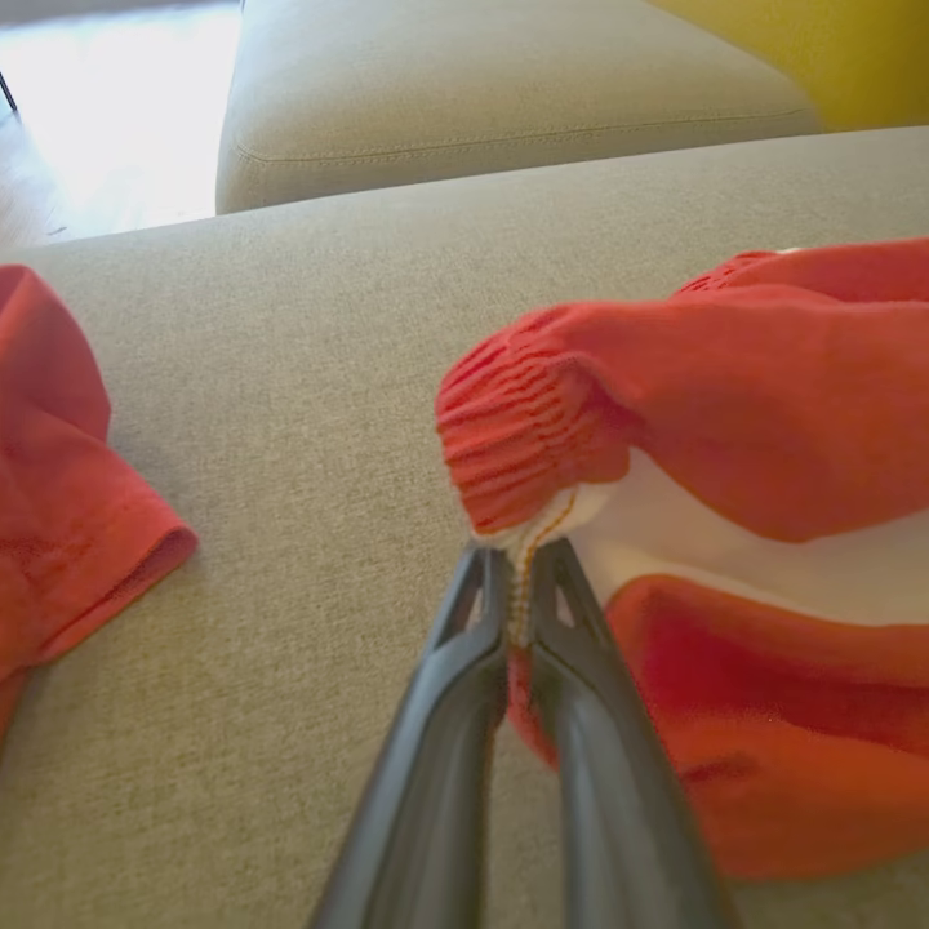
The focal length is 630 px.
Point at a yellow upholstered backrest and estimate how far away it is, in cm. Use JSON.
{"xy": [903, 62], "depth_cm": 55.4}
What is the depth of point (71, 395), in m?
0.16
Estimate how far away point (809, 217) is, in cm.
28.0
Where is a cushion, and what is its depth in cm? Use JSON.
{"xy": [392, 92], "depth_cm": 52.3}
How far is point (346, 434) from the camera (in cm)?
18.8
